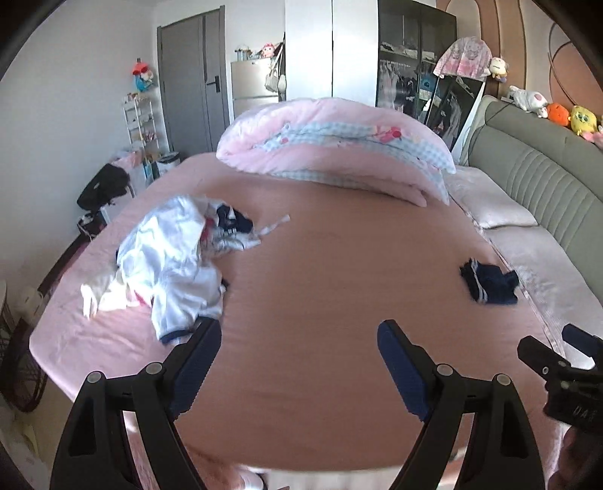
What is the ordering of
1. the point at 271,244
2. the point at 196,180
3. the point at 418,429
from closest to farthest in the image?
the point at 418,429 → the point at 271,244 → the point at 196,180

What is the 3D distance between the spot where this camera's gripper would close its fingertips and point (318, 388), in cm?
27.8

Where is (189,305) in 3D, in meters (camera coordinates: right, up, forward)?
(-0.202, -0.094, 0.386)

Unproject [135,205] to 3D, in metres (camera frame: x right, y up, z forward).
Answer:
(-0.696, 0.211, 0.785)

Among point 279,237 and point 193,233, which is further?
point 279,237

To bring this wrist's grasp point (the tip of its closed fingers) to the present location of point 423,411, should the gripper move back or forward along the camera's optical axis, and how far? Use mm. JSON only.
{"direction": "back", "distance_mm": 71}

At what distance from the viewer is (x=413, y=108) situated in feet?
3.989

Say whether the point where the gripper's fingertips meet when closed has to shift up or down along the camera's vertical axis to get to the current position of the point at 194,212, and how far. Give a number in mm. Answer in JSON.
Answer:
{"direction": "up", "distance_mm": 126}

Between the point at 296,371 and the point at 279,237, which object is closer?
the point at 296,371

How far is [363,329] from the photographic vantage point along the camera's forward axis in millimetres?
421

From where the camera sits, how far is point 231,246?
22.86 inches

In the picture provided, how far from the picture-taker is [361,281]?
51.4cm

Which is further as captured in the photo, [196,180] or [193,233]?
[196,180]

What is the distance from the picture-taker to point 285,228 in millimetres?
662

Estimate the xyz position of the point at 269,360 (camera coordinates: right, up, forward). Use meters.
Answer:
(-0.051, -0.185, 0.373)

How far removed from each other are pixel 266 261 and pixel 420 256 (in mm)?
417

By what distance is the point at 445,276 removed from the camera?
1.693 ft

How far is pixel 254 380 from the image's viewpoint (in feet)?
1.125

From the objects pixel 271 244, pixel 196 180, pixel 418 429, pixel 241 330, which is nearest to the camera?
pixel 418 429

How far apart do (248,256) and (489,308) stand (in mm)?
643

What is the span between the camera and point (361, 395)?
322 millimetres

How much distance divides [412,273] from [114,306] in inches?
29.70

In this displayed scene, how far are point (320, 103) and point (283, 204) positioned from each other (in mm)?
372

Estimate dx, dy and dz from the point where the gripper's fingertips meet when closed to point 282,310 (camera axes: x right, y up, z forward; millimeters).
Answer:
(-33, -76, 326)

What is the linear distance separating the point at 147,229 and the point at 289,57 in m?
1.393

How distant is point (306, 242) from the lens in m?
0.620

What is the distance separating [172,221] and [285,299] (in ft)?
0.953
